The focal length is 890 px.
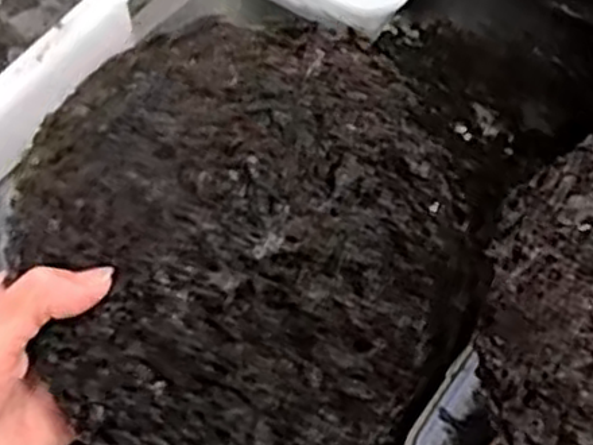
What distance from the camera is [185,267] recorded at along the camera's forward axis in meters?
0.40

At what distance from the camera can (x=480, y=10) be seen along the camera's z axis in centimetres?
93.3

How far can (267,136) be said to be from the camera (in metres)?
0.41

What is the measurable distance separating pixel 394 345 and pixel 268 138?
0.12 metres

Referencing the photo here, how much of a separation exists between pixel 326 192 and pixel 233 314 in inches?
2.78

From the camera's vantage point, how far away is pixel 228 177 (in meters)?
0.40

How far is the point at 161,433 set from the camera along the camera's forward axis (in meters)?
0.39

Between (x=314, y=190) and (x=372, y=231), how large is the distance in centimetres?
3.4

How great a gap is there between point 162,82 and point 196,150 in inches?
1.31

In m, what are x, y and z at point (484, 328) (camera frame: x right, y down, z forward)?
(0.083, 0.046, 0.389)

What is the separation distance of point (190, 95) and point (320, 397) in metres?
0.15

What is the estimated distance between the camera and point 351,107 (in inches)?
16.69

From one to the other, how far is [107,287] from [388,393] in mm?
140

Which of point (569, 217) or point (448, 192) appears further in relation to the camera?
point (448, 192)

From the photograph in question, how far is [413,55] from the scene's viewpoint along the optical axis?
2.748ft

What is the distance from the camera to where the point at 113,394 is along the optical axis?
384 millimetres

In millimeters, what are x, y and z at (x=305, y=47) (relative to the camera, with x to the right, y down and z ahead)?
(4, -83, 414)

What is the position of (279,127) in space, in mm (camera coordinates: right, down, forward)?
(-7, -44, 410)

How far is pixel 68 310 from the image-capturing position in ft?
1.21

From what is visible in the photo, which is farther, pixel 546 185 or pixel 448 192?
pixel 448 192
